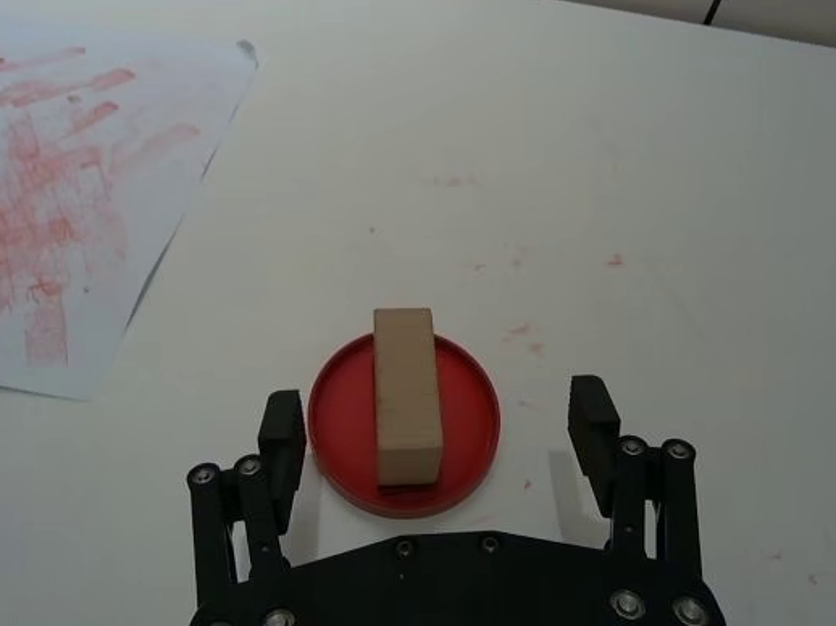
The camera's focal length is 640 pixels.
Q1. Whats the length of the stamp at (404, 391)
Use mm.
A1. close to 53 mm

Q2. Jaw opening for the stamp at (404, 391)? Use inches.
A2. The stamp at (404, 391): about 0.7 in.

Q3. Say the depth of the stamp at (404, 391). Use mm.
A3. That's 184 mm.

